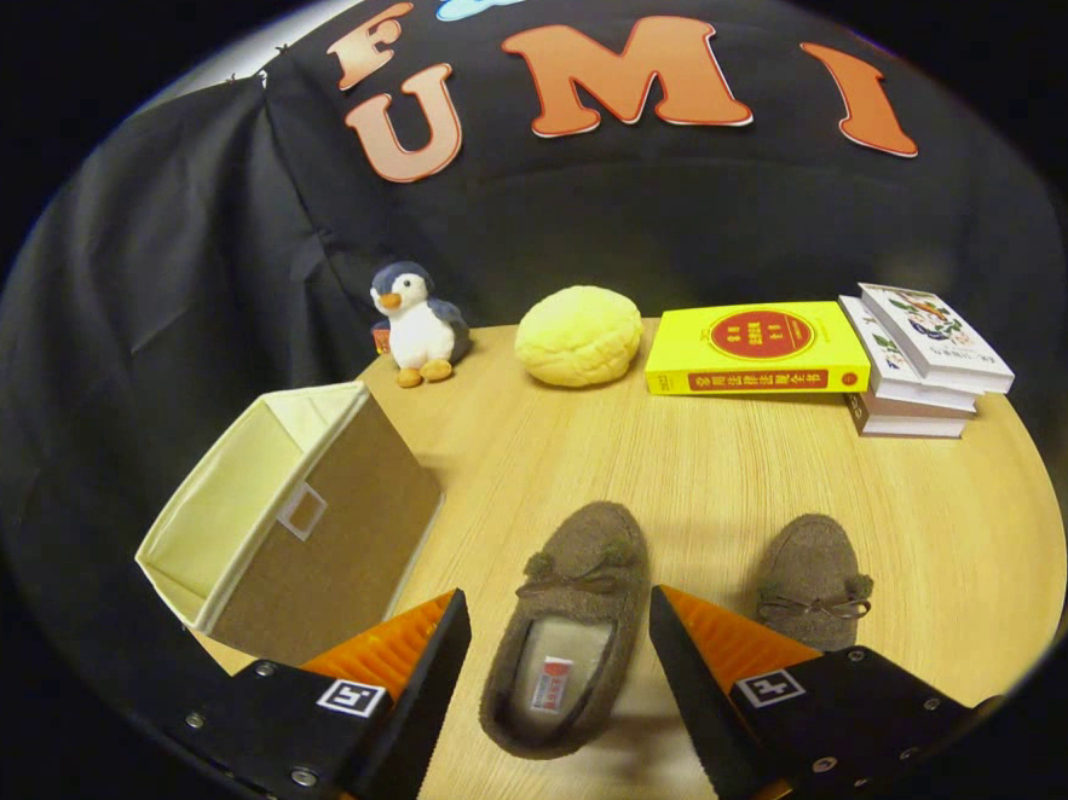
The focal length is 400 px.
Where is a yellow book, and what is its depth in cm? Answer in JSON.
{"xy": [757, 347], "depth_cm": 41.5}
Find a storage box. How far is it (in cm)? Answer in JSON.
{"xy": [301, 522], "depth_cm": 22.4}
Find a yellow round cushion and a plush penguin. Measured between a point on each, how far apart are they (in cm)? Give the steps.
Yellow round cushion: at (579, 336), depth ~ 45.0 cm
Plush penguin: at (419, 325), depth ~ 57.2 cm
Gap in the image plane ~ 25.0 cm
Depth gap = 57.2 - 45.0 = 12.2 cm
Distance = sqrt(gap in the image plane**2 + depth gap**2) = sqrt(25.0**2 + 12.2**2) = 27.8 cm
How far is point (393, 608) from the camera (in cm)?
31.5
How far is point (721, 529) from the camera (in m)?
0.315
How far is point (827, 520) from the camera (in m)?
0.232
